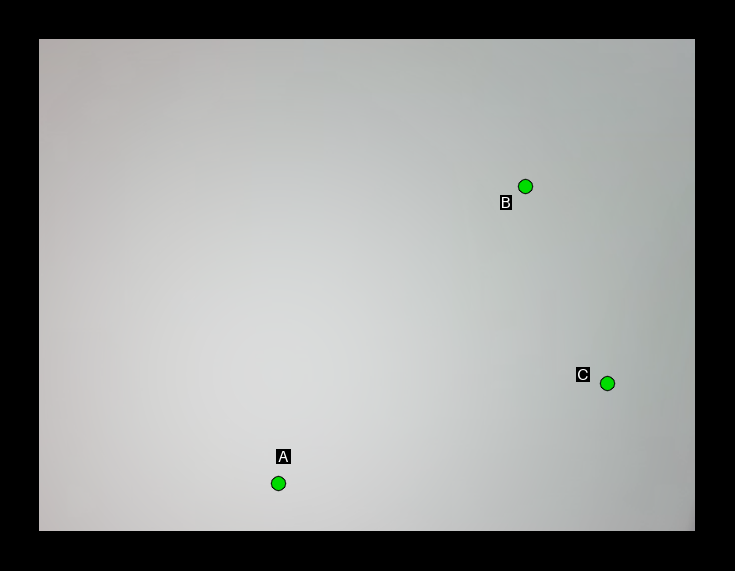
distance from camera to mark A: 0.339 m.
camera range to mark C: 0.412 m.
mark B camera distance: 0.370 m.
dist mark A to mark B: 0.116 m.
